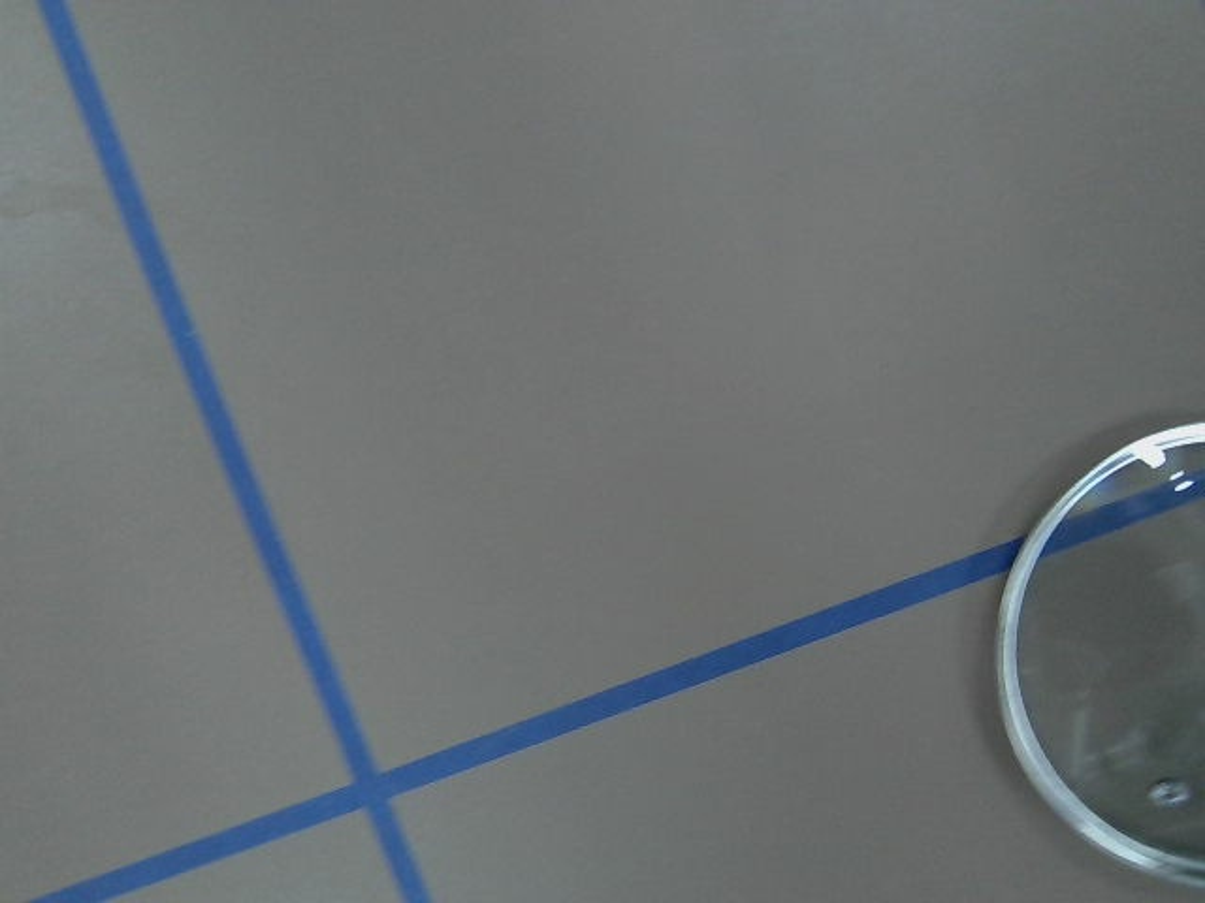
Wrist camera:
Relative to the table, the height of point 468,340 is 0.000 metres.
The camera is 0.330 metres above the table.
